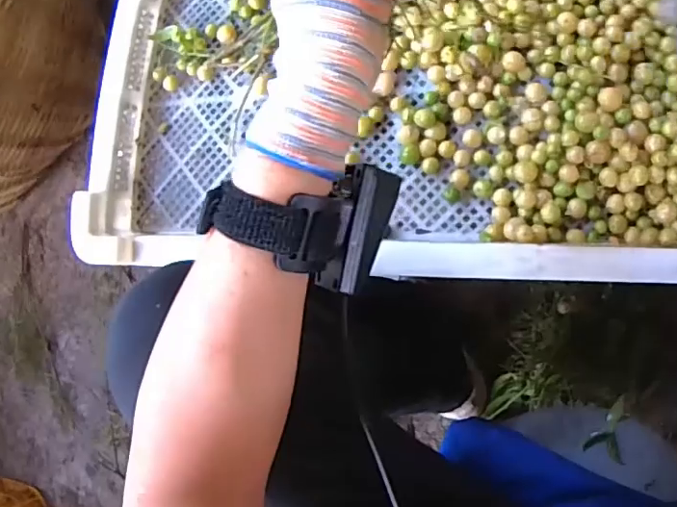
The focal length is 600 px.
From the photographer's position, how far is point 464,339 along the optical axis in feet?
2.200

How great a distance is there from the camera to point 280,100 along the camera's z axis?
25.3 cm

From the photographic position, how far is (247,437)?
26.7 cm

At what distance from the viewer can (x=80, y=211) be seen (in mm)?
502

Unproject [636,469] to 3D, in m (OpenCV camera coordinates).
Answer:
(0.281, 0.217, 0.501)

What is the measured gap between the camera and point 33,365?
94.3 cm

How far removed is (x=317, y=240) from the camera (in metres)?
0.270

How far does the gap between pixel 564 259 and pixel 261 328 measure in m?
0.230

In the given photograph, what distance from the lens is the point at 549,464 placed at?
0.488 meters

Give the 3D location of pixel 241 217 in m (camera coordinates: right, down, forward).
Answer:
(-0.044, -0.015, 0.261)

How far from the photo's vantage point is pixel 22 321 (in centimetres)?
97.4

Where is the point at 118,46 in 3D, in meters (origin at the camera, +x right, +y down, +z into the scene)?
(-0.227, -0.196, 0.534)

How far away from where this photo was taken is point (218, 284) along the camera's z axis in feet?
0.845
